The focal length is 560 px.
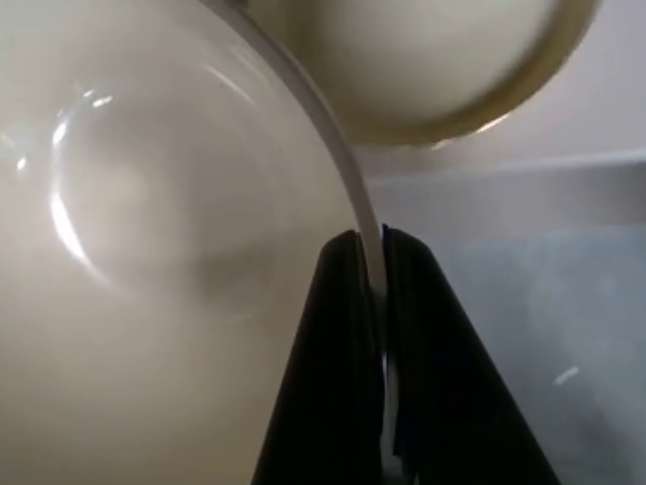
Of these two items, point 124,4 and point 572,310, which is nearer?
point 124,4

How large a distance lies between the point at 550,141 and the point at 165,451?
0.205 meters

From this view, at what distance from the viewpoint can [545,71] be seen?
0.788ft

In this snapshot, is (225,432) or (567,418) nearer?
(225,432)

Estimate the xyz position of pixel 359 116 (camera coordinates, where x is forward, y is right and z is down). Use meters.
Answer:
(0.273, 0.018, -0.061)

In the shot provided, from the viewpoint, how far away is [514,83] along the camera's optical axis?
0.820 feet

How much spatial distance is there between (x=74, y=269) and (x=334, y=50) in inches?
6.35

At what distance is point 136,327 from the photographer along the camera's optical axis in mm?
182

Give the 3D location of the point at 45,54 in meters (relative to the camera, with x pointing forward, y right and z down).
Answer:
(0.152, -0.074, -0.050)

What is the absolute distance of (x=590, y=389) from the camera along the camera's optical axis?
60.0 centimetres

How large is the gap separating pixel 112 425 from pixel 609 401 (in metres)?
0.578

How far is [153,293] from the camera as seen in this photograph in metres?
0.182

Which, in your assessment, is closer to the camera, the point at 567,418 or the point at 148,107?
the point at 148,107

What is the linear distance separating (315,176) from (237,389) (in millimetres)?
69

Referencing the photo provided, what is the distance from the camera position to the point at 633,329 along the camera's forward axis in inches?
23.18

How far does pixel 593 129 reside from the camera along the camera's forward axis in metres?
0.248

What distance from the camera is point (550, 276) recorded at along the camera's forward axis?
0.602 metres

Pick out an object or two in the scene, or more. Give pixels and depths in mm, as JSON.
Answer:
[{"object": "small dish", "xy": [420, 40], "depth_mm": 264}]
